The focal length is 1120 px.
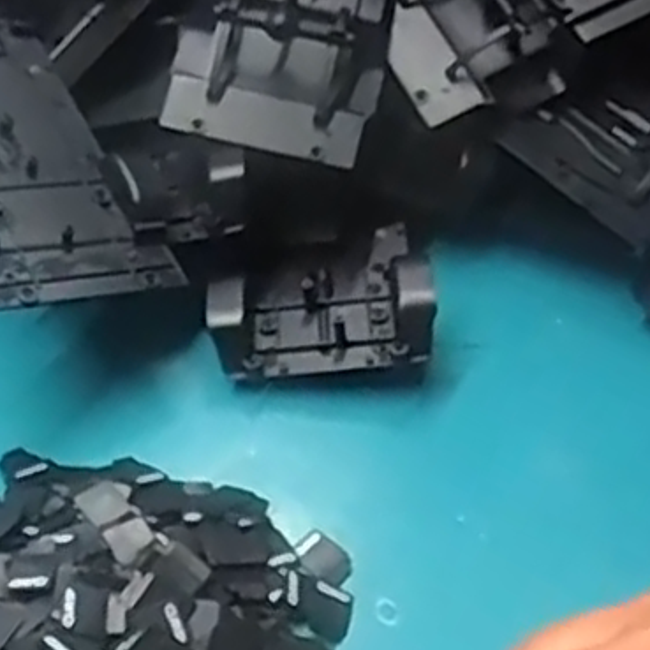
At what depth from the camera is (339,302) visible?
41.8 cm

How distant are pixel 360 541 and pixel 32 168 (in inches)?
6.74

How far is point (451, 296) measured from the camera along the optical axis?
440mm

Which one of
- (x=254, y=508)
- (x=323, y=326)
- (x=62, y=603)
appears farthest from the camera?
(x=323, y=326)

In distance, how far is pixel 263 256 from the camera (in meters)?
0.433

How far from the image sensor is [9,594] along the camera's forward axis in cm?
31.4

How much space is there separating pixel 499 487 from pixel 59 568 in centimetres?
14.8

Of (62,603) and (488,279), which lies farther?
(488,279)

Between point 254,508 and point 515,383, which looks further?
point 515,383

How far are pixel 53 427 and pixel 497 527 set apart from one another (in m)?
0.153

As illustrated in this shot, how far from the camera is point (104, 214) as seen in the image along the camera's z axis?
386 mm

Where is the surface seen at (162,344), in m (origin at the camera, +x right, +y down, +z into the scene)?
(-0.060, 0.007, 0.413)

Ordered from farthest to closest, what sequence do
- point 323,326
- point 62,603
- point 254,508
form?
point 323,326, point 254,508, point 62,603

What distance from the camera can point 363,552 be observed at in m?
0.354

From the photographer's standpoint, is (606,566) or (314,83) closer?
(606,566)

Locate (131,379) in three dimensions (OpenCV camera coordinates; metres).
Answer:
(-0.070, 0.020, 0.403)

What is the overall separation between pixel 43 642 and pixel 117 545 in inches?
1.72

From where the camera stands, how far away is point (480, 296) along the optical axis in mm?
442

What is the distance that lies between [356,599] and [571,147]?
20.0cm

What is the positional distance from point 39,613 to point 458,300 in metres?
0.206

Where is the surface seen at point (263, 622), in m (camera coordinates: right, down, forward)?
(-0.018, 0.086, 0.326)

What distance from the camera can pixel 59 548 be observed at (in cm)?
32.6

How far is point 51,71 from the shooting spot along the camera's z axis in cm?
43.8
